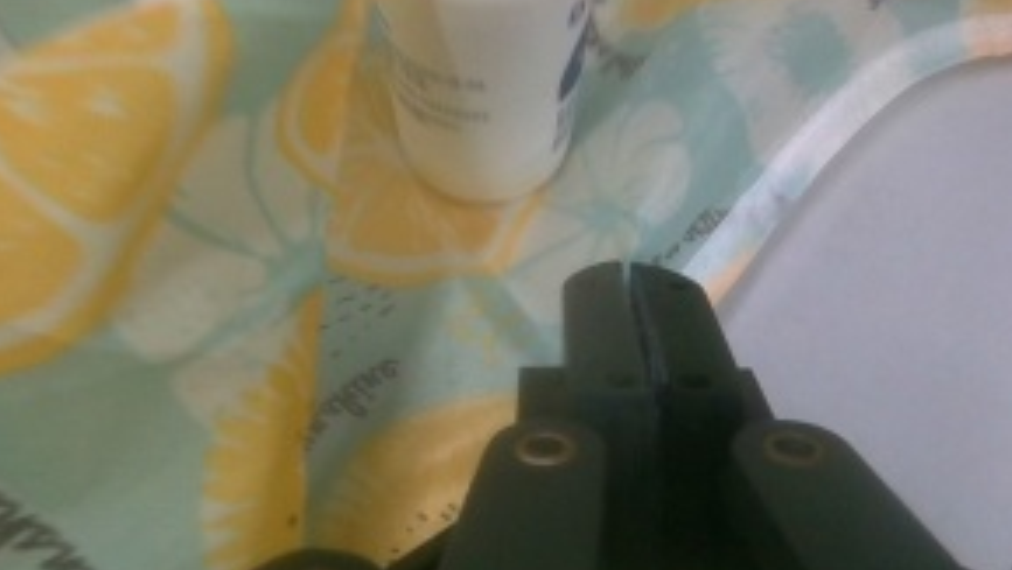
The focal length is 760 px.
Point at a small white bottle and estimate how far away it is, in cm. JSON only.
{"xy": [491, 19], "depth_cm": 9.7}
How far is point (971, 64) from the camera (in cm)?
15.2
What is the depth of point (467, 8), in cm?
9.5
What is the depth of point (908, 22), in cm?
15.2
